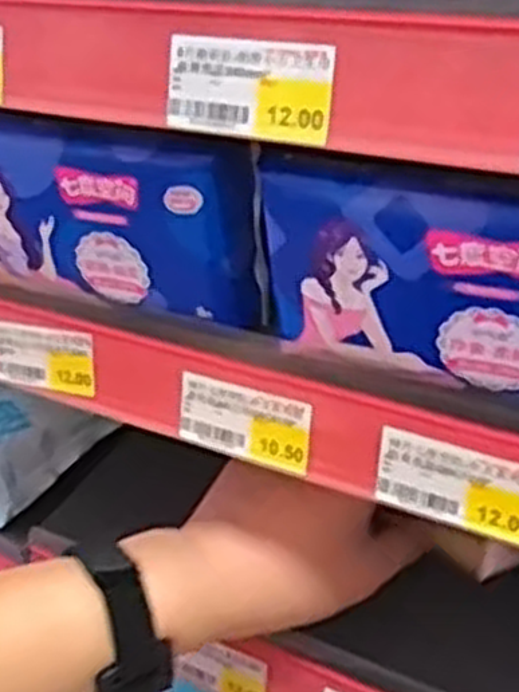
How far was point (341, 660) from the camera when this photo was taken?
49.1cm

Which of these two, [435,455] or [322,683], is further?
[322,683]

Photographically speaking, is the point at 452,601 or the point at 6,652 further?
the point at 452,601

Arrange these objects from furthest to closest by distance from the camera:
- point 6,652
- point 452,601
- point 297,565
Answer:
1. point 452,601
2. point 297,565
3. point 6,652

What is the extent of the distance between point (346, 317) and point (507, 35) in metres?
0.125

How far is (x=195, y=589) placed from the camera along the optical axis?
16.85 inches

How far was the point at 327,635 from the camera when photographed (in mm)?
503

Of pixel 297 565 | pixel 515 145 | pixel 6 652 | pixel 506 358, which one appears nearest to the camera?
pixel 515 145

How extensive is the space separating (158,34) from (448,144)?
0.349ft

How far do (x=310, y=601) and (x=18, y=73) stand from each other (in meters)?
0.264

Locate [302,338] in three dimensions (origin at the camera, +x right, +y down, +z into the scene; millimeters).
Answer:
(16, -3, 386)

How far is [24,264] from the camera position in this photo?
0.441 metres

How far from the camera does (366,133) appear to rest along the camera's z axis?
11.91 inches

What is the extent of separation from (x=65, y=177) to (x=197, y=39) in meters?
0.102

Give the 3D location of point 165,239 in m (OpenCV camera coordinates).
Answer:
(-0.038, -0.043, 0.394)

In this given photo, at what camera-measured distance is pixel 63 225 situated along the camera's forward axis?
41.4 centimetres

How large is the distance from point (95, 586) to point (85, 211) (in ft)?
0.516

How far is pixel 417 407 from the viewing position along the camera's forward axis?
0.377m

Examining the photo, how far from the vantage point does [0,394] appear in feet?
1.952

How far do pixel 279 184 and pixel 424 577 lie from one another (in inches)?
9.59

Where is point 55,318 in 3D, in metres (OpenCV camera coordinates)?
(-0.094, -0.013, 0.446)

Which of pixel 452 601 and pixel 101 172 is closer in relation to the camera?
pixel 101 172

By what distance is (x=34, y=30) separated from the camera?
0.352 meters
